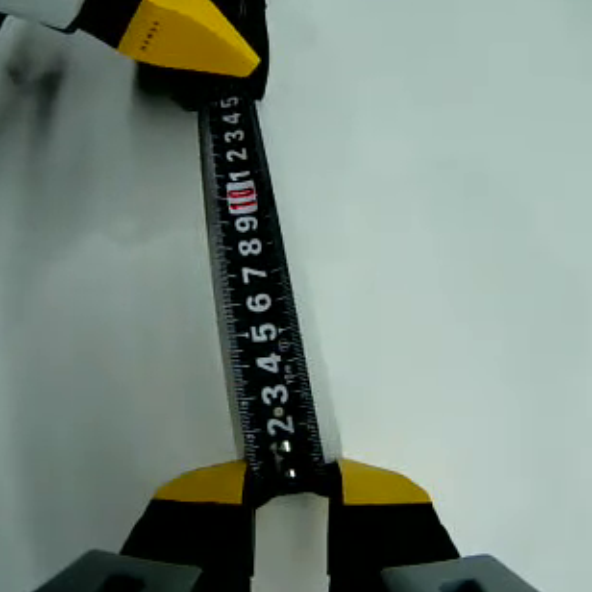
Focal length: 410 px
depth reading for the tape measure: 4.8 in
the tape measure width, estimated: 0.9 in
